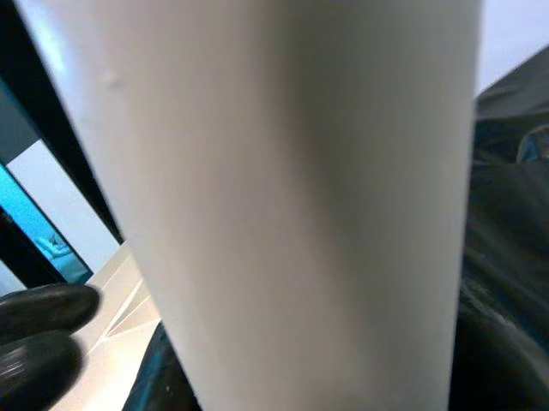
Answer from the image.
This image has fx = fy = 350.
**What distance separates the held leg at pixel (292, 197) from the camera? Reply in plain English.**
It's roughly 4.6 centimetres from the lens.

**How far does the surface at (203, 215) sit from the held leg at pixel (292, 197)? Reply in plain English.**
Looks like 1.2 centimetres.

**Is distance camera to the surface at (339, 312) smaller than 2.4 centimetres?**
no

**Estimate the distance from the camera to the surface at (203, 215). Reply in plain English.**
Its depth is about 4.7 centimetres.

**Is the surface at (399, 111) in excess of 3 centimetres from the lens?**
yes

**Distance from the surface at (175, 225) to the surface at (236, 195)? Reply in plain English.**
They're about 1.1 centimetres apart.

